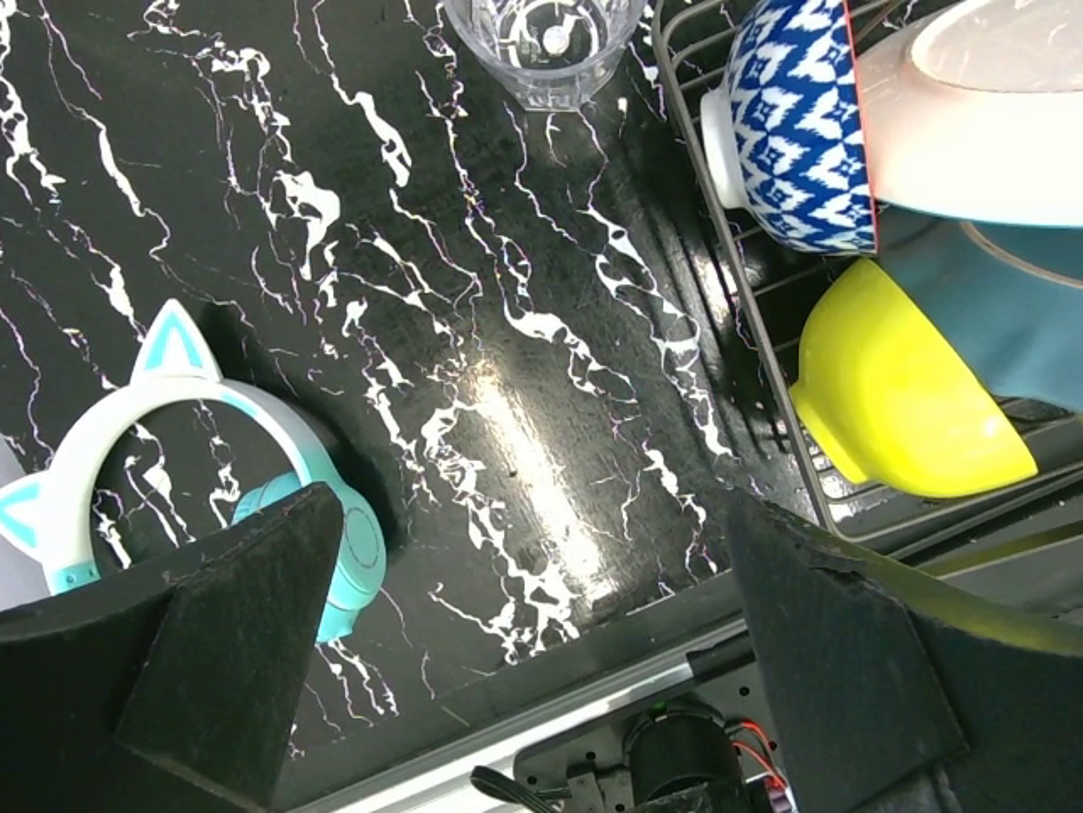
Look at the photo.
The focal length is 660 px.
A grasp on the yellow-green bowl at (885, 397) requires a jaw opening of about 9cm.
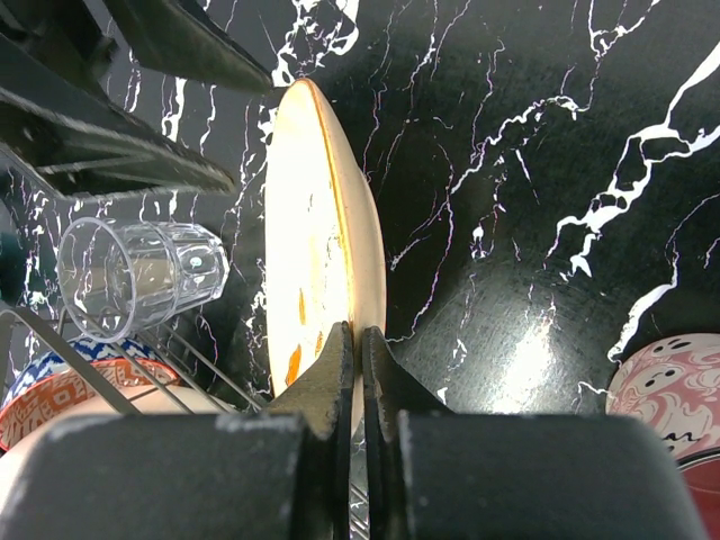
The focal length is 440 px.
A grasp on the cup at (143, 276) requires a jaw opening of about 7cm.
